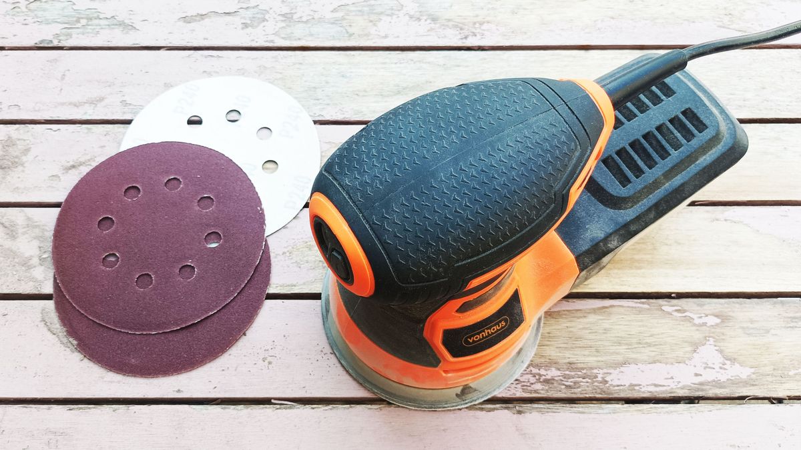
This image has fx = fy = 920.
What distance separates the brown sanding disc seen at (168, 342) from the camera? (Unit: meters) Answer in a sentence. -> The range from the camera to the brown sanding disc seen at (168, 342) is 0.536 meters.
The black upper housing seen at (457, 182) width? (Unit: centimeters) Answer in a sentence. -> Measured across, the black upper housing seen at (457, 182) comes to 8.1 centimeters.
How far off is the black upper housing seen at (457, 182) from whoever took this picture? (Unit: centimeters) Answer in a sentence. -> Relative to the camera, the black upper housing seen at (457, 182) sits at a depth of 39.4 centimeters.
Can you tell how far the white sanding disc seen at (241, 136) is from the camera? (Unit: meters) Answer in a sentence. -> The white sanding disc seen at (241, 136) is at a depth of 0.604 meters.
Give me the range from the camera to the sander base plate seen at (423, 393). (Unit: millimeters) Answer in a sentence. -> The sander base plate seen at (423, 393) sits 520 millimeters from the camera.
